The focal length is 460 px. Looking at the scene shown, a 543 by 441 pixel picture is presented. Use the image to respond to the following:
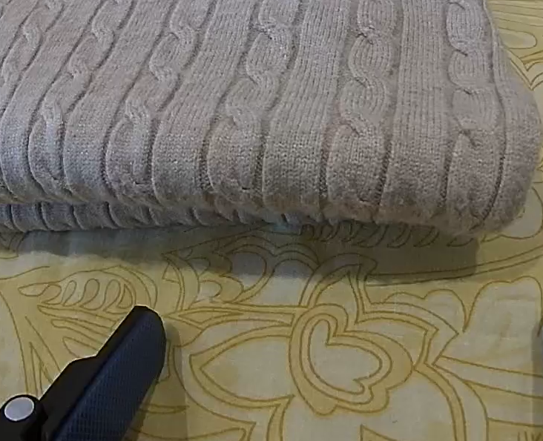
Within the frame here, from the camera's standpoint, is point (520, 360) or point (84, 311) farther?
point (84, 311)

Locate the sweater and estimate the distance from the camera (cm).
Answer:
(258, 67), 11.3 cm

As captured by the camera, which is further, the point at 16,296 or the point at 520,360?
the point at 16,296

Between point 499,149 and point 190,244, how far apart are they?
9.0cm

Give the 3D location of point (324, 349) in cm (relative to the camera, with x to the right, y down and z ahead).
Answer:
(1.3, 3.3, 11.2)

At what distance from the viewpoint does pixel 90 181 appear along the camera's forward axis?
11.0cm

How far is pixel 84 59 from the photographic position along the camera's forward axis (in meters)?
0.125

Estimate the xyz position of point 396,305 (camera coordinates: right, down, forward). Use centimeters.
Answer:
(3.2, 2.3, 11.6)

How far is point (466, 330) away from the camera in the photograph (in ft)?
0.354

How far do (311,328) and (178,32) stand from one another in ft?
0.301

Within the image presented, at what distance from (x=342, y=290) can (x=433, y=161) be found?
4.5 cm

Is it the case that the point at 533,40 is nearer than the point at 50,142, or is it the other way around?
the point at 50,142

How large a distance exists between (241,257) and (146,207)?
3.2 cm

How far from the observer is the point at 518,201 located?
0.093 meters

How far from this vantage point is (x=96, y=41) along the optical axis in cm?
12.9

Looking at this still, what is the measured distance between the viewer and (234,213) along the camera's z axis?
10.8 cm

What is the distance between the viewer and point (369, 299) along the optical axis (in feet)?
0.387

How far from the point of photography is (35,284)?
13.7cm
